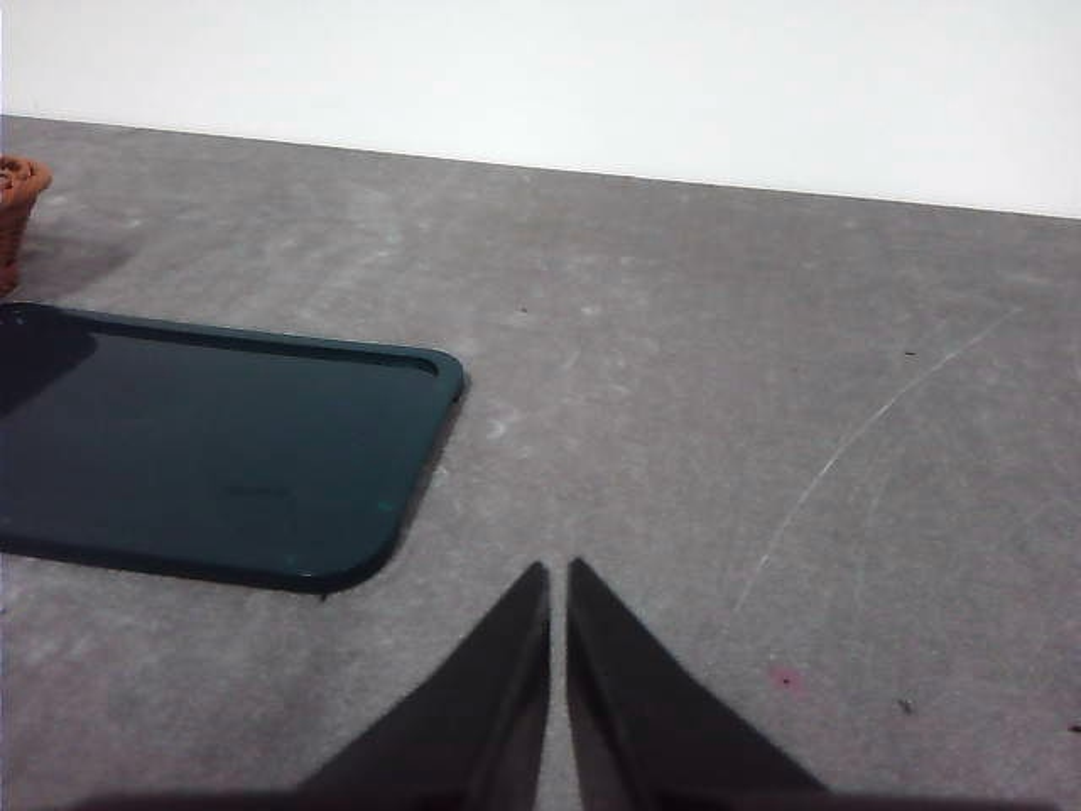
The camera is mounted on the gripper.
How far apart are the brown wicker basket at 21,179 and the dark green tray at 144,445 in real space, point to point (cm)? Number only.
20.9
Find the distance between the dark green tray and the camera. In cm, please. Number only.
32.6
